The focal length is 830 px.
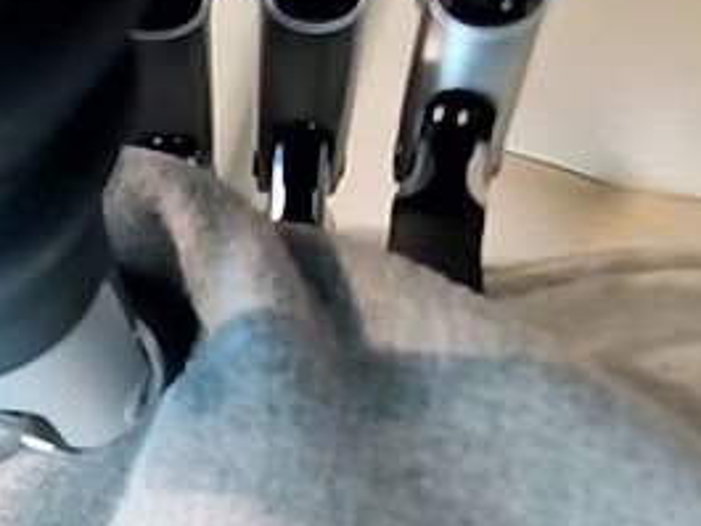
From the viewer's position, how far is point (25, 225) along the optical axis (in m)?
0.070

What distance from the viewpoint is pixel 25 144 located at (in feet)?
0.210

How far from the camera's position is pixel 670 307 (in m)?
0.150

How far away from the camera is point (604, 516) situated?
124 mm

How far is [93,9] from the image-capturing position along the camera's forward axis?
0.063m

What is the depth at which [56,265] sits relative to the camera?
8.0cm

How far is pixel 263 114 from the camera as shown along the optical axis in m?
0.165

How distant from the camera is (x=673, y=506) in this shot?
0.125 meters

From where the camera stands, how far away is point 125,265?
11.9 centimetres
